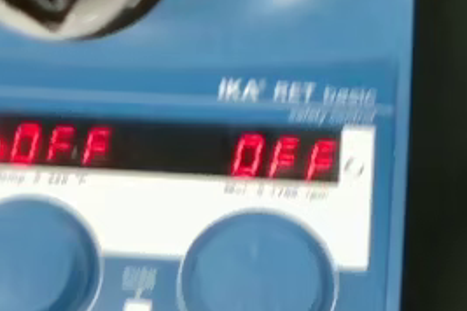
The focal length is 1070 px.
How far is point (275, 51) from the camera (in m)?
0.31
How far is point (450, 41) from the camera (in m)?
0.37
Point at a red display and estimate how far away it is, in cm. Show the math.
Location: (11, 140)
Edges: (153, 171), (156, 122)
Apparent size = √((156 − 153)² + (171 − 122)²) = 49 px
Actual size ≈ 1.4 cm
Distance from the camera = focal length × actual size ÷ apparent size = 1070 × 1.4 ÷ 49 = 30.6 cm
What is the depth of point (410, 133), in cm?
34.9
